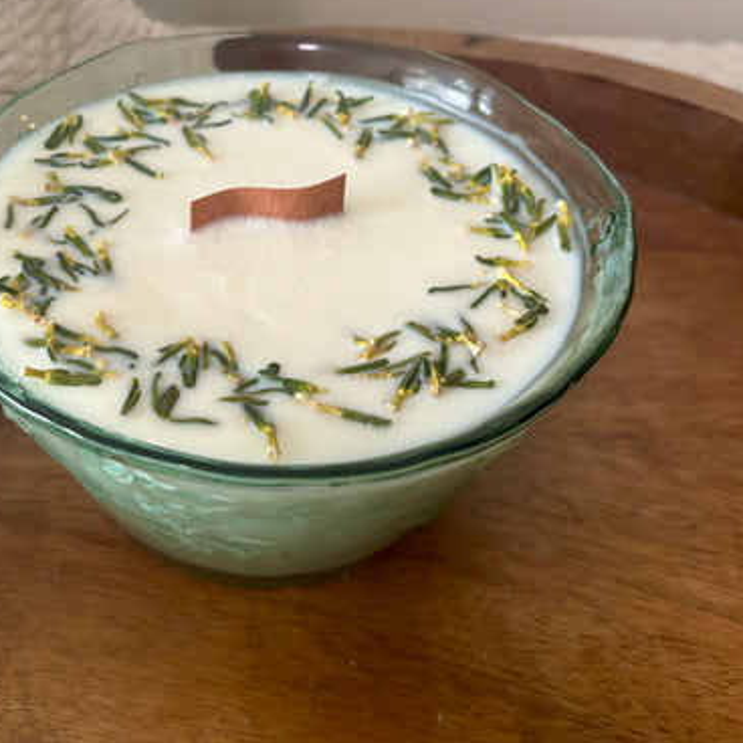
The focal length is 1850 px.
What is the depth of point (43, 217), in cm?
40.3
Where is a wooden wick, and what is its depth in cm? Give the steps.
Pixel: (271, 202)
Endpoints: (190, 210), (344, 196)
Apparent size = √((344 − 190)² + (210 − 196)²) = 155 px
Actual size ≈ 3.3 cm
Distance from the camera = focal length × actual size / apparent size = 1850 × 3.3 / 155 = 39.4 cm
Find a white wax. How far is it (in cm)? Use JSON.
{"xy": [275, 279], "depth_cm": 38.2}
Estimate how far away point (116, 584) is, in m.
0.394
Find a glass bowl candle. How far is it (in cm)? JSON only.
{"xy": [273, 283], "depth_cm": 38.1}
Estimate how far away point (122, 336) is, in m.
0.369
